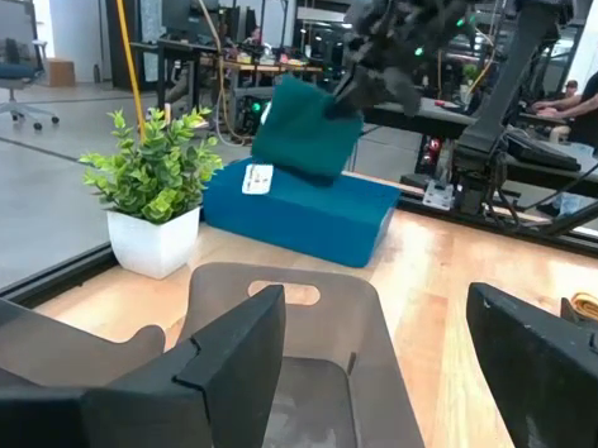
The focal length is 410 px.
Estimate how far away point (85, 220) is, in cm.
241.1
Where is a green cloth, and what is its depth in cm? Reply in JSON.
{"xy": [305, 141], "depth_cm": 57.4}
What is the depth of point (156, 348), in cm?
23.6
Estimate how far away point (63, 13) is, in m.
4.84
